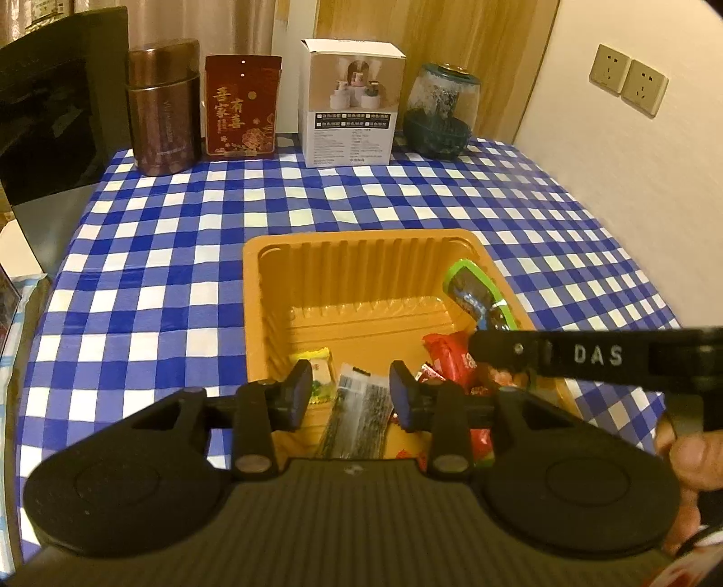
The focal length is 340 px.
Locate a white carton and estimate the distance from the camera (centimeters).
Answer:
(352, 104), 42.4 centimeters

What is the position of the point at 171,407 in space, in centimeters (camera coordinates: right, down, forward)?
(-5.0, 3.3, 7.9)

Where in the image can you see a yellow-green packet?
(318,365)

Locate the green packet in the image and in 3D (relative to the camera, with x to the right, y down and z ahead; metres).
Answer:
(474, 289), at (0.075, 0.002, 0.197)

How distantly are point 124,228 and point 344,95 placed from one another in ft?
1.107

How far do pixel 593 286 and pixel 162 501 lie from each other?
1.696 feet

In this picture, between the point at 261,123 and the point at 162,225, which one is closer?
the point at 162,225

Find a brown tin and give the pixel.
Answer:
[162, 108]

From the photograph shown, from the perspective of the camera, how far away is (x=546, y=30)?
0.487 m

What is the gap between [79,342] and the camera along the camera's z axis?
23.1cm

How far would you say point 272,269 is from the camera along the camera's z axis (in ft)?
0.884

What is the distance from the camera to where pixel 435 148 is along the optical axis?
0.539 metres

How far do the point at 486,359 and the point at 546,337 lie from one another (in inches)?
2.37

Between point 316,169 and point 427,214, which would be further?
point 316,169

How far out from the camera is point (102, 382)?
215 millimetres

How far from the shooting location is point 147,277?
0.298m

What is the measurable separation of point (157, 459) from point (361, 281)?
0.854ft

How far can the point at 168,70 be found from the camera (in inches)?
13.02

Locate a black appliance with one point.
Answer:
(54,99)

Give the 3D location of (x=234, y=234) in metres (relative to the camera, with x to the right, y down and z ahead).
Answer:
(-0.133, -0.058, 0.360)

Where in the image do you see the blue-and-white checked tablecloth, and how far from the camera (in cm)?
[180, 225], 35.7 cm

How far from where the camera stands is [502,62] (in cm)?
54.3
